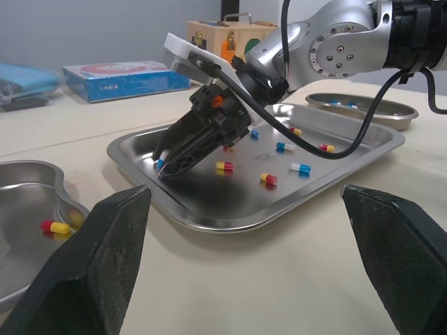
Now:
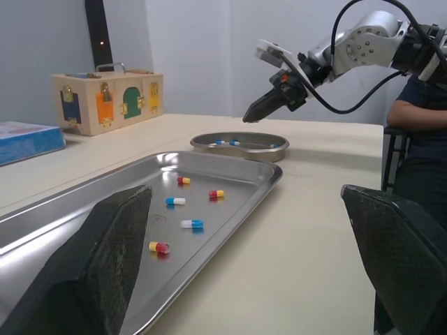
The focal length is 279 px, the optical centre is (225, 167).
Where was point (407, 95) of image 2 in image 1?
out of view
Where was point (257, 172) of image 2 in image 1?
[373, 137]
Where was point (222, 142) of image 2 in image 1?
[338, 103]
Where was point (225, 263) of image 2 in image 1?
[327, 205]
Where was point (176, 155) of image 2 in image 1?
[292, 108]
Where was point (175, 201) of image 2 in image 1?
[286, 146]
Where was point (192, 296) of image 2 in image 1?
[293, 221]
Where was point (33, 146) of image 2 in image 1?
[167, 83]
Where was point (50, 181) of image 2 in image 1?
[179, 112]
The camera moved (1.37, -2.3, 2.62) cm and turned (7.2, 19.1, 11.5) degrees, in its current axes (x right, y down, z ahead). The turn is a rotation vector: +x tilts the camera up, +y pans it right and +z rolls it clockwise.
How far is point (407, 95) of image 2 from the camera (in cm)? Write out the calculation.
Same point in image 1: out of view, so can't triangulate
Depth: about 95.7 cm
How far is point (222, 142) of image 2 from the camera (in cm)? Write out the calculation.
Same point in image 1: (338, 103)
Lens distortion: small
Without the rotation = (338, 103) rotated by (-7.2, -19.1, -11.5) degrees = (228, 132)
Disparity in y = 132 - 142 = -10 px
Pixels from centre = 132 - 167 = -35 px
Depth = (focal length * move down - pixels from centre * move ahead) / disparity = (279 * (-2.3) - (-35) * 2.62) / (-10) = (-641.7 - (-91.7)) / (-10) = -550 / (-10) = 55.0 cm
